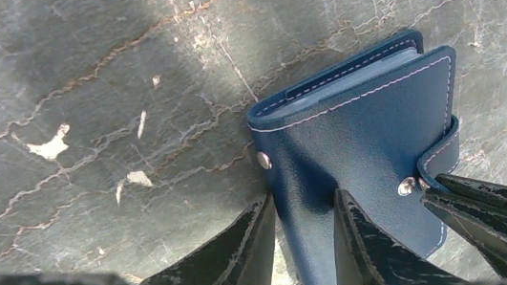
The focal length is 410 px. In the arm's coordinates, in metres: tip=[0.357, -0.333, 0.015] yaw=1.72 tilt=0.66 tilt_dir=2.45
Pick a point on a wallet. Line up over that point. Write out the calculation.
Wallet: pixel (355, 131)
Spot straight below the gripper: (302, 199)
Gap right in the picture ≈ 0.015 m
Gap up in the picture ≈ 0.026 m
Picture right, in the arm's axes = (cos(yaw), sin(yaw)) = (cos(1.72), sin(1.72)) = (-0.149, 0.989)
Picture up, in the arm's axes = (-sin(yaw), cos(yaw)) = (-0.989, -0.149)
Move = gap right × picture right + gap up × picture up = 0.015 × (-0.149, 0.989) + 0.026 × (-0.989, -0.149) = (-0.028, 0.011) m
Goal = tip + move = (0.357, -0.333) + (-0.028, 0.011) = (0.329, -0.322) m
Distance to move = √((-0.028)² + 0.011²) = 0.030 m
Already lined up (within 0.02 m)? 0.030 ≥ 0.02, so no
